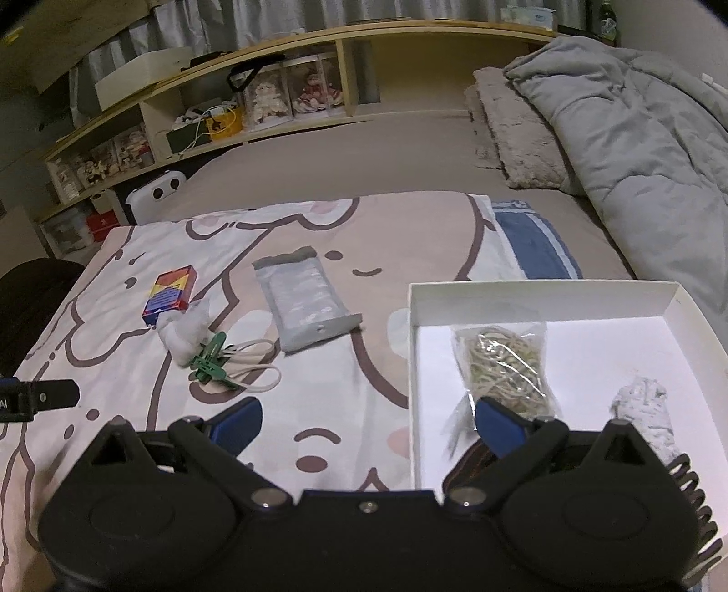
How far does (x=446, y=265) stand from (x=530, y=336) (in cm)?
12.6

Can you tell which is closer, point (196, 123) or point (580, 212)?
point (580, 212)

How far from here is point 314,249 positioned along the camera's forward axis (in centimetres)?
42.4

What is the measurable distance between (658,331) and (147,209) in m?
1.24

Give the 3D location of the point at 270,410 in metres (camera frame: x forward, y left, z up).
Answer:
(0.270, 0.085, -0.079)

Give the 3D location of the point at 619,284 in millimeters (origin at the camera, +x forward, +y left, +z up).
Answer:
(268, -244, 31)

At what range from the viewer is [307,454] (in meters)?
0.24

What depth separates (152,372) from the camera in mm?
305

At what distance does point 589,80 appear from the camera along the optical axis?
16.33 inches

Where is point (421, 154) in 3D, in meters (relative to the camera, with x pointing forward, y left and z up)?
(0.678, -0.107, 0.355)

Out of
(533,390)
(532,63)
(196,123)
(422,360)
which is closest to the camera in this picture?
(533,390)

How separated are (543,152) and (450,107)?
483 millimetres

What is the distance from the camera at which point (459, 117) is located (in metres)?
0.82

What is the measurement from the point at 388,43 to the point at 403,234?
0.94 m

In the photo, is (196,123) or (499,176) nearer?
(499,176)

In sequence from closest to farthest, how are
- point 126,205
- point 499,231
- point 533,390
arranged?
point 533,390 < point 499,231 < point 126,205

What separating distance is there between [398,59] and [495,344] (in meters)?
1.12

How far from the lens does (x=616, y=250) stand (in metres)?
0.40

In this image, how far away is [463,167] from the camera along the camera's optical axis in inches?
24.56

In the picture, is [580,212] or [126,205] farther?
[126,205]

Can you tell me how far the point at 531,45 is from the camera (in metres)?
0.79

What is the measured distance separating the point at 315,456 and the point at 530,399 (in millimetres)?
161

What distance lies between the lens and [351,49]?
0.83 meters
